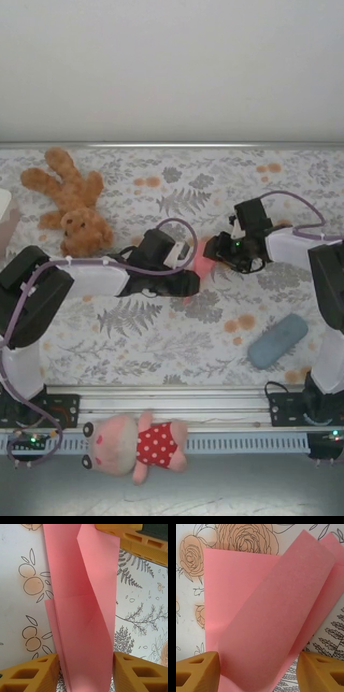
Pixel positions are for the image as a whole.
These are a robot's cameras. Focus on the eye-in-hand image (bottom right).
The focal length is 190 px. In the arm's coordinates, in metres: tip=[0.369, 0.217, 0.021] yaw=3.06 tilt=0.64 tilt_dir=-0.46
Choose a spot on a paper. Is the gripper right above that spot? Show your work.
Paper: pixel (268, 620)
Spot straight below the gripper: (260, 660)
Error right in the picture ≈ 0.005 m
Error up in the picture ≈ 0.022 m
Picture right, in the arm's axes = (cos(yaw), sin(yaw)) = (cos(3.06), sin(3.06)) = (-0.997, 0.082)
Picture up, in the arm's axes = (-sin(yaw), cos(yaw)) = (-0.082, -0.997)
Move = error right × picture right + error up × picture up = 0.005 × (-0.997, 0.082) + 0.022 × (-0.082, -0.997) = (-0.007, -0.022) m
Goal = tip + move = (0.369, 0.217) + (-0.007, -0.022) = (0.362, 0.195) m
Length of the move = √((-0.007)² + (-0.022)²) = 0.023 m
Lined up (within 0.02 m)? 0.023 ≥ 0.02, so no
